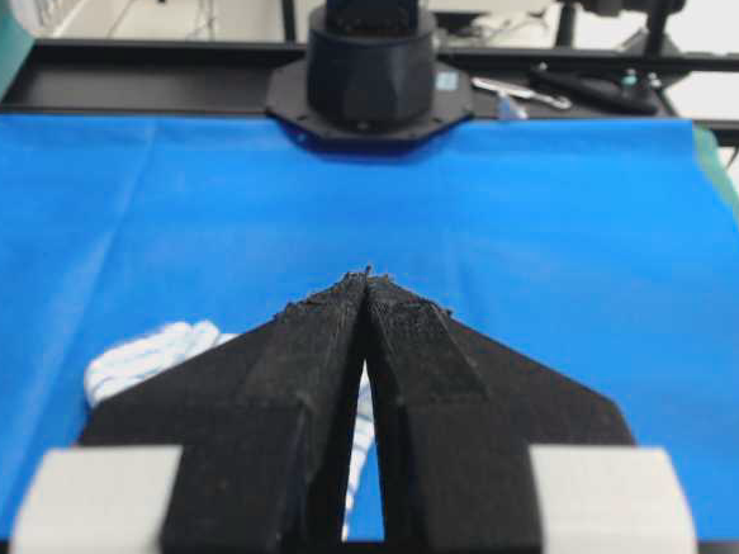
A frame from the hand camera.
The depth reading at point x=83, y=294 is 57 centimetres.
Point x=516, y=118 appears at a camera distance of 80 centimetres.
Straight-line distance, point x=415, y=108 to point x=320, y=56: 10 centimetres.
